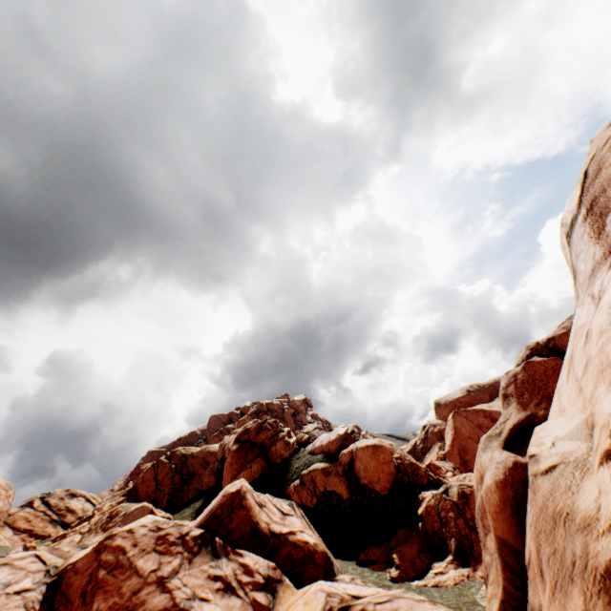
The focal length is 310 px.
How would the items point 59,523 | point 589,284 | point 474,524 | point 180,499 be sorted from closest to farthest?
point 589,284
point 474,524
point 180,499
point 59,523

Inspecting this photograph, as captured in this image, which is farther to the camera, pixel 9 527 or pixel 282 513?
pixel 9 527

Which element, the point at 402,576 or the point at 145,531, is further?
the point at 402,576

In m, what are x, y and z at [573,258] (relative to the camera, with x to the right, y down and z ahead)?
(7.86, -1.39, 8.97)

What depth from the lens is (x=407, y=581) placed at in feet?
72.1

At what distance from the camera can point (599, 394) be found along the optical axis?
5719 mm

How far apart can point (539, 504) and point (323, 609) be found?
7.27 meters

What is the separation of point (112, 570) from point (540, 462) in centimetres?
1349

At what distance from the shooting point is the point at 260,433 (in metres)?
51.6

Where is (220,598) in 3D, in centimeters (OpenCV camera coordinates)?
(-290, 993, 1037)

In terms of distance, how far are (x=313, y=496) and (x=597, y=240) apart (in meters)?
36.9

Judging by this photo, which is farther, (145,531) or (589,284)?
(145,531)

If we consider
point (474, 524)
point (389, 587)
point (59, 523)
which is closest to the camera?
point (389, 587)

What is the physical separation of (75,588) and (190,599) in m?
4.07

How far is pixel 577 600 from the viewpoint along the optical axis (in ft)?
14.6

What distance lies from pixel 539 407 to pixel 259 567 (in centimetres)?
1362

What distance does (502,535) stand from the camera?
901cm

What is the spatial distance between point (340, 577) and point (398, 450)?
26.8 m

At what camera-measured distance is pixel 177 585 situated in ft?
33.1

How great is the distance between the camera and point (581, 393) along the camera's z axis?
6.66 meters

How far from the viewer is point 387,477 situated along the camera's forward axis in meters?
32.6

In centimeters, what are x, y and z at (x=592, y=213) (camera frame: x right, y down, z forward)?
(768, -247, 818)

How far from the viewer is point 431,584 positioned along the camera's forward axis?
21.0 m
